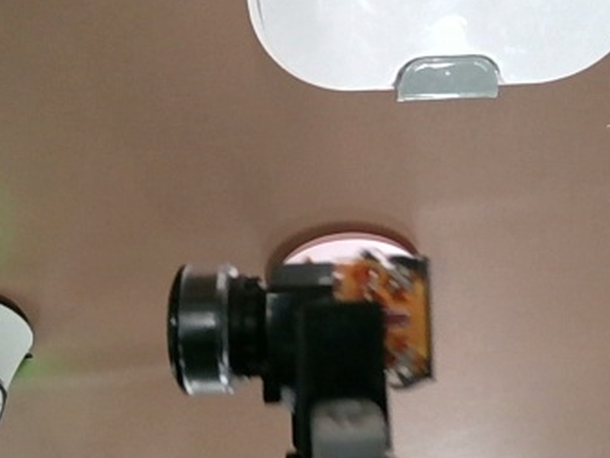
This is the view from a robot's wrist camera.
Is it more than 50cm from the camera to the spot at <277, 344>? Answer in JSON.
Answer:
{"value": false}
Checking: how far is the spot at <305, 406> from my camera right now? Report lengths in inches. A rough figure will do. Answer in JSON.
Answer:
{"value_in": 9}
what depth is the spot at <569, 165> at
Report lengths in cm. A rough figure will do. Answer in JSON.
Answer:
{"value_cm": 70}
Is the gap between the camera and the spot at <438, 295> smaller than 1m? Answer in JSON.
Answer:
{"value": true}
